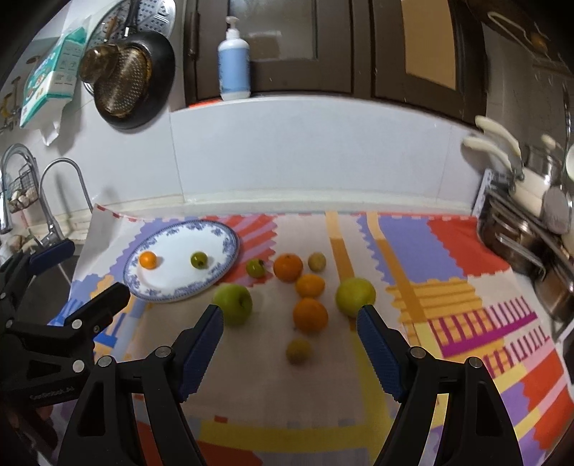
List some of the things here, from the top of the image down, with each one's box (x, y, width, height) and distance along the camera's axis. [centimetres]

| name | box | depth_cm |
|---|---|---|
| blue and white plate | [123, 220, 116, 82] | 31.0 |
| orange fruit | [139, 251, 18, 19] | 31.4 |
| small green fruit | [190, 252, 18, 17] | 31.6 |
| orange fruit | [273, 253, 30, 30] | 29.8 |
| small green fruit | [246, 259, 20, 20] | 30.7 |
| orange fruit | [295, 274, 30, 24] | 27.4 |
| green apple | [335, 277, 41, 41] | 23.8 |
| green apple | [212, 284, 41, 42] | 23.2 |
| orange fruit | [293, 298, 35, 36] | 22.7 |
| small green fruit | [286, 338, 27, 27] | 20.3 |

